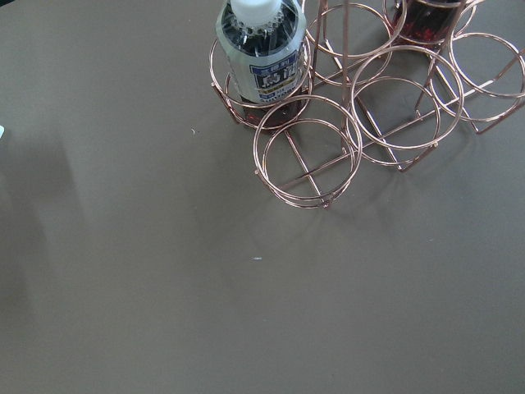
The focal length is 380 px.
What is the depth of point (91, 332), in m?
0.427
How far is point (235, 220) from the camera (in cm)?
42.2
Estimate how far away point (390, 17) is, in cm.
42.8
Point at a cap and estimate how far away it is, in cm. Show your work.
Pixel: (254, 12)
Endpoints: (234, 13), (276, 13)
Size in pixels = 276 − 234 = 42 px
Actual size ≈ 2.5 cm
Distance = focal length × actual size / size in pixels = 380 × 2.5 / 42 = 22.6 cm
